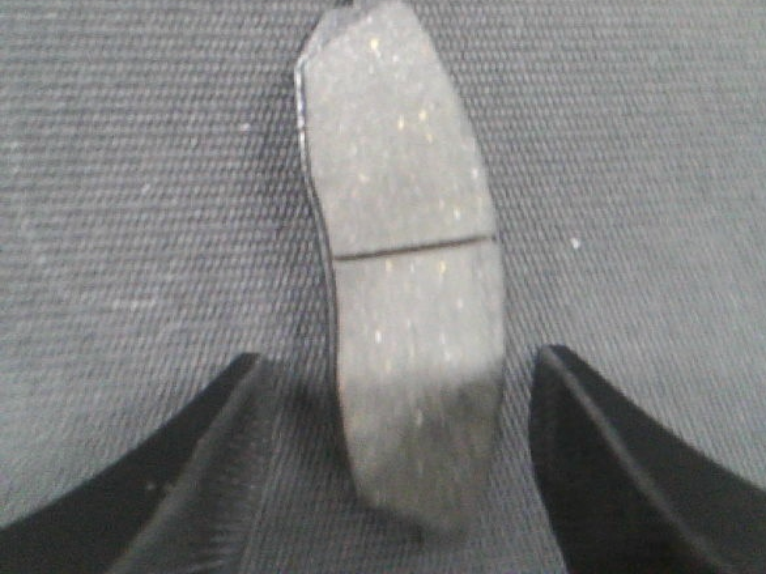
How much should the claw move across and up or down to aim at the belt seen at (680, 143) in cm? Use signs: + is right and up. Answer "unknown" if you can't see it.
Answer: (7.1, 3.3)
